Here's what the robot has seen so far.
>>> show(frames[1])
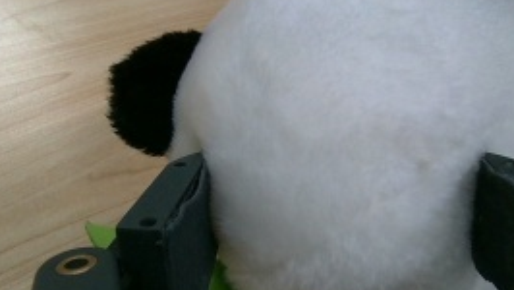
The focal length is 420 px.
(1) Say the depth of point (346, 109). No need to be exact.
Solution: roughly 10 cm
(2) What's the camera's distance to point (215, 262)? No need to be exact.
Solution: roughly 10 cm
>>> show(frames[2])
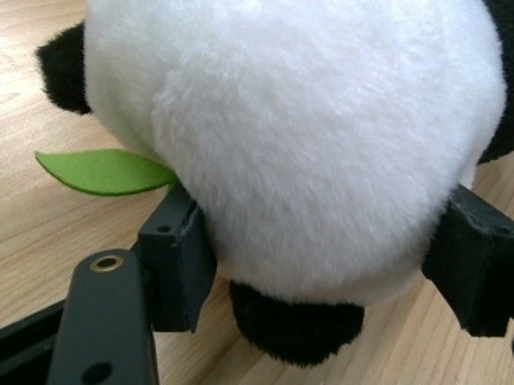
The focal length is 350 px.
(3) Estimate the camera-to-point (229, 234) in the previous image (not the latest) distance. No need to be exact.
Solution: roughly 10 cm
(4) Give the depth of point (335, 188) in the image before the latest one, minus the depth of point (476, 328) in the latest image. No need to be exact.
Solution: 3 cm
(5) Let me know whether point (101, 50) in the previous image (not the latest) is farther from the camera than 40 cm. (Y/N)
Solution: N
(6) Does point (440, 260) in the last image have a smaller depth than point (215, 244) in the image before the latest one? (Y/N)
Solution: Y
